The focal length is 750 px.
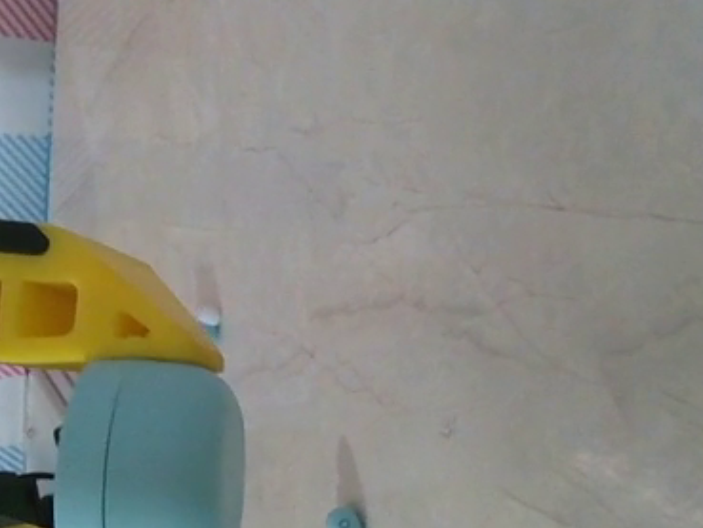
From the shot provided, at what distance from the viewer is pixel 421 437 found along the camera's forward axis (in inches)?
11.64

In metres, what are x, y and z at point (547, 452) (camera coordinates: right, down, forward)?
(0.064, 0.062, 0.250)

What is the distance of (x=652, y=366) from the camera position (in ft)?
0.73

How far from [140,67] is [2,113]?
0.26 meters

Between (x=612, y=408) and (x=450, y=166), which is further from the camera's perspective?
(x=450, y=166)

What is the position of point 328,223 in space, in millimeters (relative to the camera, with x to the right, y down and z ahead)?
(-11, -17, 340)

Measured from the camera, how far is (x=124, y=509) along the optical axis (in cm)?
10.9

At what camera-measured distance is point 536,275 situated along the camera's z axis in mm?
253

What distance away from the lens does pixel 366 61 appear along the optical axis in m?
0.32

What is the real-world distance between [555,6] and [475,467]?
15.6 cm

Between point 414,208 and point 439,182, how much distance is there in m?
0.02

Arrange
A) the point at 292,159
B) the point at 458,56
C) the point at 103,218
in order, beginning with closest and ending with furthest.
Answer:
the point at 458,56 < the point at 292,159 < the point at 103,218

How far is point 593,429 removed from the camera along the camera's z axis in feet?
0.78

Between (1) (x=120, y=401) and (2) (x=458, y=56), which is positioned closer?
(1) (x=120, y=401)

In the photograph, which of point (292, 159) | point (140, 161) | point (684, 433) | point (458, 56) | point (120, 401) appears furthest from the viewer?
point (140, 161)

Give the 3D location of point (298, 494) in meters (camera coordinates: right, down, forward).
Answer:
(-0.026, 0.115, 0.364)

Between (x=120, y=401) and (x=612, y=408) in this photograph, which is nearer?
(x=120, y=401)

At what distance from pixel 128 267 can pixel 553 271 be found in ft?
0.51

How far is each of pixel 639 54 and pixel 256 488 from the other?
0.922 feet

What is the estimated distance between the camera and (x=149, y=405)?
0.11 metres

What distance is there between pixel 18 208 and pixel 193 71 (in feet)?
1.22

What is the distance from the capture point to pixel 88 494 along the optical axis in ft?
0.36

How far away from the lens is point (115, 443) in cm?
11.0
